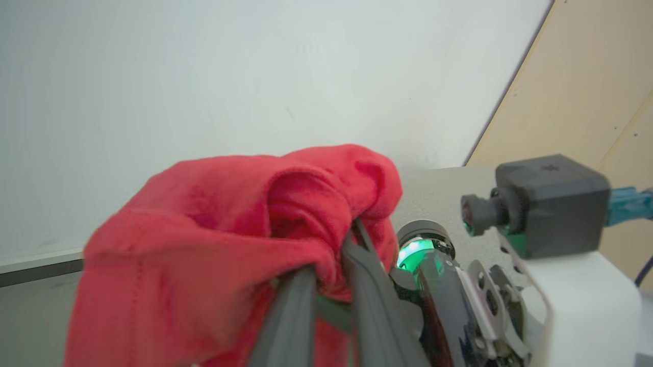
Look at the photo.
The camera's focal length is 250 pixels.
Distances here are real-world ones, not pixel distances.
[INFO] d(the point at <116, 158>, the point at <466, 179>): 39.3 inches.
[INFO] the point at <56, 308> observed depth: 20.7 inches.
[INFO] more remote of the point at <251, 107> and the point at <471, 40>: The point at <471, 40>.
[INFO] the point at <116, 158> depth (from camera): 20.3 inches.
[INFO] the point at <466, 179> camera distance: 34.0 inches.
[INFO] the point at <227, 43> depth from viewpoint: 21.2 inches.
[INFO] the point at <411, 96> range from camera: 39.7 inches.
